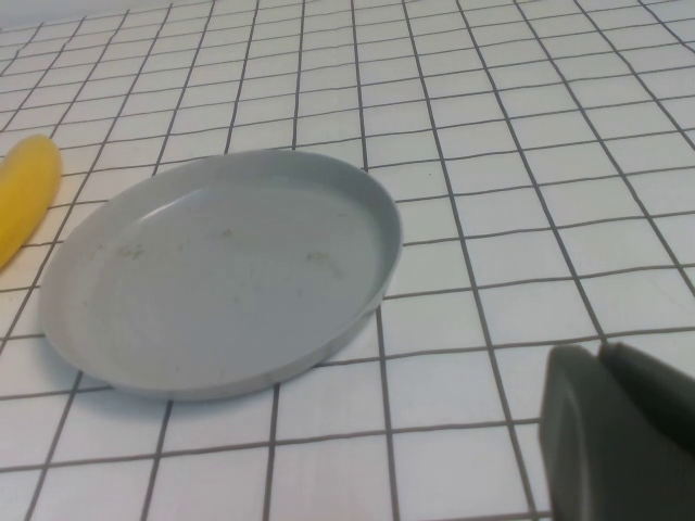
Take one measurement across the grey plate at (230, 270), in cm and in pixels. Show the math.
True size ≈ 18.7 cm
Opposite edges: (47, 335), (398, 218)
Size in pixels = sqrt((398 - 47)^2 + (335 - 218)^2) = 370 px
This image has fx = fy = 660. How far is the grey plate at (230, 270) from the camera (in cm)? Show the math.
Distance from the camera = focal length * true size / size in pixels = 660 * 18.7 / 370 = 33.4 cm
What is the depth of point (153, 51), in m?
0.613
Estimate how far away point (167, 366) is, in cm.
31.4
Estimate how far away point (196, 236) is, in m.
0.389
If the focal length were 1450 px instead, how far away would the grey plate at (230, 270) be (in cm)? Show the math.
Distance from the camera = focal length * true size / size in pixels = 1450 * 18.7 / 370 = 73.3 cm
